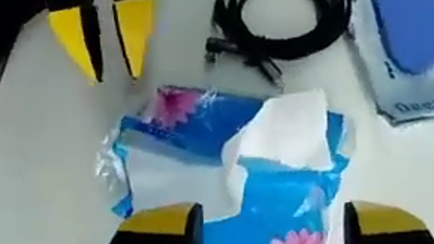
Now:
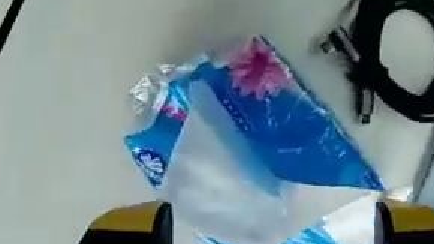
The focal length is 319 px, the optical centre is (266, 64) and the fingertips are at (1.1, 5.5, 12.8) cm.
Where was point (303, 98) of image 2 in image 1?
[216, 100]
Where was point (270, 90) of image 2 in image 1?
[189, 111]
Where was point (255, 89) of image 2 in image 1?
[177, 118]
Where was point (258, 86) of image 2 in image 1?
[179, 115]
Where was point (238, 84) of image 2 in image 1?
[166, 123]
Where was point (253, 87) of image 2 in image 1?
[176, 118]
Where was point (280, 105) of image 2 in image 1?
[200, 113]
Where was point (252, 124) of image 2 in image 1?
[194, 139]
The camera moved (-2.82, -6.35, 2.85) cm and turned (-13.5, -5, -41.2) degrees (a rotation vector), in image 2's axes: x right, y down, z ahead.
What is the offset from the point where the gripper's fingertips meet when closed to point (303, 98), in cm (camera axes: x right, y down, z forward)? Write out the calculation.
Match in image 1: (216, 100)
Lens distortion: small
Without the rotation = (216, 100) rotated by (13.5, 5, 41.2) degrees = (256, -2)
Shift in y = -2 - 98 = -100 px
Pixels from centre = -2 - 64 = -66 px
Depth = (focal length · move down - pixels from centre · move ahead) / shift = (319 · (-6.35) - (-66) · 2.85) / (-100) = (-2025.65 - (-188.1)) / (-100) = -1837.55 / (-100) = 18.4 cm
Right of the camera = (x - centre x) · depth / focal length = (303 - 266) · 18.4 / 319 = 2.1 cm
Down from the camera = (y - centre y) · depth / focal length = (98 - 64) · 18.4 / 319 = 2.0 cm
From the fingertips = (right, down, depth) - fingertips = (2.1, 2.0, 18.4) - (1.1, 5.5, 12.8) = (1.0, -3.5, 5.6) cm
Is that point where the fingertips would close? no
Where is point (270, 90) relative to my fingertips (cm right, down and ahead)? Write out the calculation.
Match in image 1: (189, 111)
Lens distortion: small
Without the rotation = (189, 111) rotated by (13.5, 5, 41.2) degrees = (229, -11)
Shift in y = -11 - 90 = -101 px
Pixels from centre = -11 - 64 = -75 px
Depth = (focal length · move down - pixels from centre · move ahead) / shift = (319 · (-6.35) - (-75) · 2.85) / (-101) = (-2025.65 - (-213.75)) / (-101) = -1811.9 / (-101) = 17.9 cm
Right of the camera = (x - centre x) · depth / focal length = (270 - 266) · 17.9 / 319 = 0.2 cm
Down from the camera = (y - centre y) · depth / focal length = (90 - 64) · 17.9 / 319 = 1.5 cm
From the fingertips = (right, down, depth) - fingertips = (0.2, 1.5, 17.9) - (1.1, 5.5, 12.8) = (-0.9, -4.0, 5.1) cm
Is that point where the fingertips would close? no
